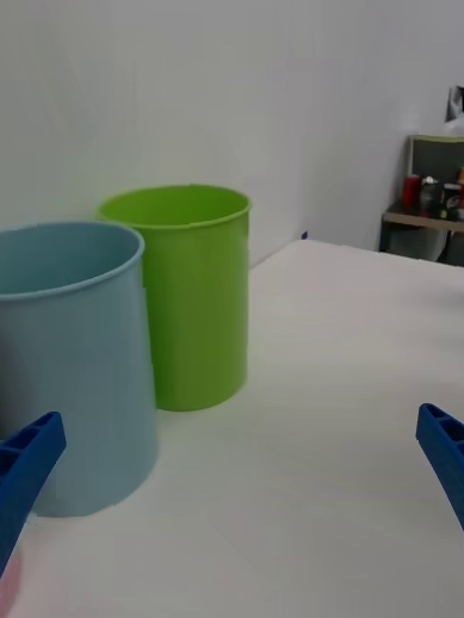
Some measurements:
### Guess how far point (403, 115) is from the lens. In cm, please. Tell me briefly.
I'd say 149.4 cm.

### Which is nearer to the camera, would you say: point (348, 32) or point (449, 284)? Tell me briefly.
Point (449, 284) is nearer the lens.

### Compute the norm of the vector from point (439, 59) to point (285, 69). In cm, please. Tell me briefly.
Approximately 121.1 cm.

